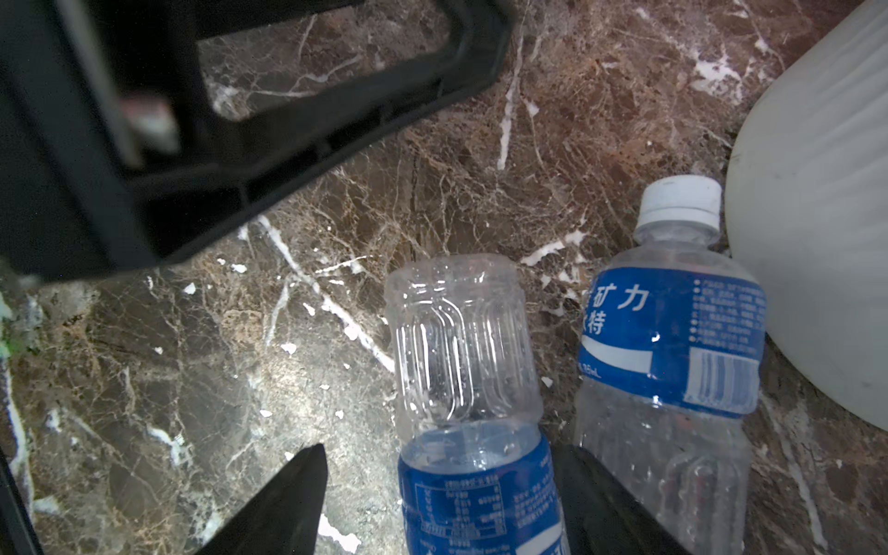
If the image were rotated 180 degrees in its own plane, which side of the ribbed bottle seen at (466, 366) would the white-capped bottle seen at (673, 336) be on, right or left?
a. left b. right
a.
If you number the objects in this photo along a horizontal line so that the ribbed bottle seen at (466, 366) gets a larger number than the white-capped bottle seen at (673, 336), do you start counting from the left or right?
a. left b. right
b.
